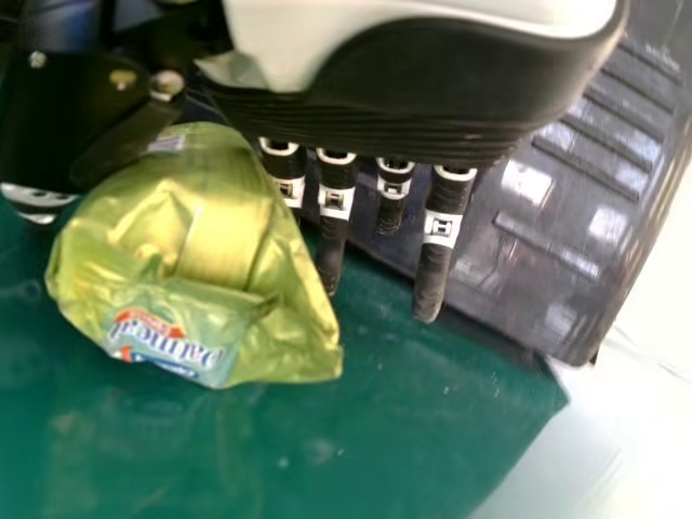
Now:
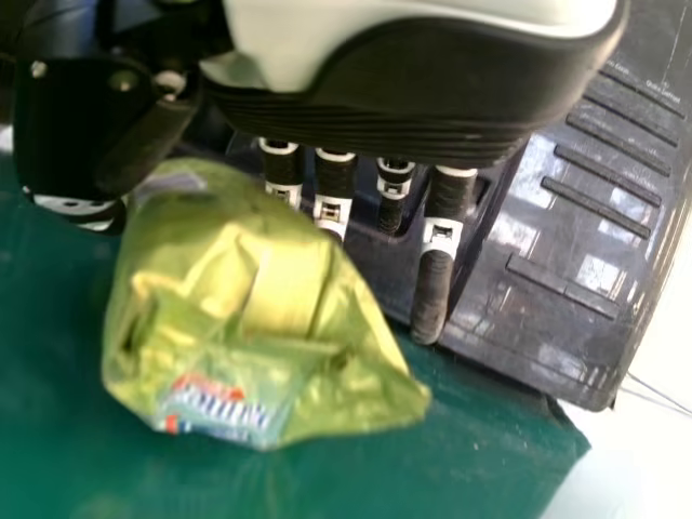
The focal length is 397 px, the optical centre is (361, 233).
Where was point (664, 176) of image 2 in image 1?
[657, 142]
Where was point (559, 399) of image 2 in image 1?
[546, 354]
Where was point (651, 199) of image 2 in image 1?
[641, 163]
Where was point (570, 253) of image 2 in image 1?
[557, 212]
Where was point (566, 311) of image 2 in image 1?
[550, 271]
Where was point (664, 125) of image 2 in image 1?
[661, 91]
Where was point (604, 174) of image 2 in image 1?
[596, 136]
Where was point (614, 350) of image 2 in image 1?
[595, 307]
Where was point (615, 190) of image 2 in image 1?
[606, 153]
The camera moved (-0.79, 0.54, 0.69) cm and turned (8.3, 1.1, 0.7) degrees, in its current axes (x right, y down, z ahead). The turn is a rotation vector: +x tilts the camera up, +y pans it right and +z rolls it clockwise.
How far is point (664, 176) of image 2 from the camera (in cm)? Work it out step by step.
Match in image 1: (657, 142)
Lens distortion: too large to triangulate
Depth by eye ~ 16.9 cm
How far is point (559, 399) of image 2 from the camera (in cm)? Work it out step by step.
Match in image 1: (546, 354)
Lens distortion: too large to triangulate
Depth by eye ~ 17.9 cm
